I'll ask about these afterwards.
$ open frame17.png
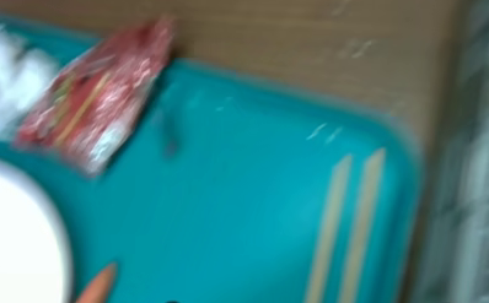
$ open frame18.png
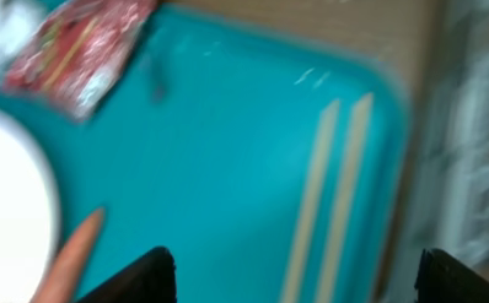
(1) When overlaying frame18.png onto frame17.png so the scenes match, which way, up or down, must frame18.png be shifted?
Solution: down
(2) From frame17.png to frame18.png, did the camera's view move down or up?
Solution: down
